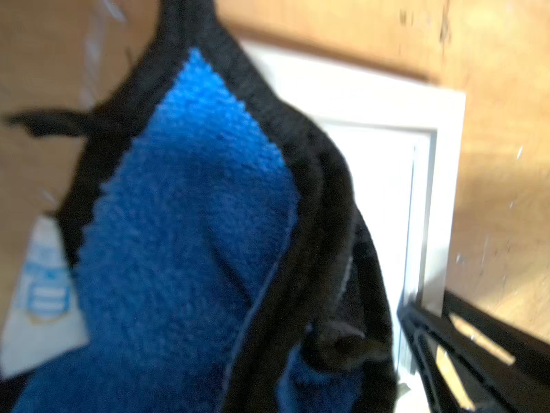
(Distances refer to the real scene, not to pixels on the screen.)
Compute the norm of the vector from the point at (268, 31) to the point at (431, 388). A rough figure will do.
Around 19 cm.
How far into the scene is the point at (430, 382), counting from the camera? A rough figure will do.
Around 13 cm.
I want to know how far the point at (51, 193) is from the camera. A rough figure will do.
About 8 cm from the camera.
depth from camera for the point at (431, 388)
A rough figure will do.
The point at (431, 388) sits about 13 cm away.
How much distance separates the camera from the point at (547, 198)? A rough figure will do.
About 24 cm.
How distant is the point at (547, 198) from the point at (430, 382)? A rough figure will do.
They're about 26 cm apart.
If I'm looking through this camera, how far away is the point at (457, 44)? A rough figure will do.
14 cm, roughly.
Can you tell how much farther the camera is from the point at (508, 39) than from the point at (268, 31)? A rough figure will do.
Approximately 7 cm.
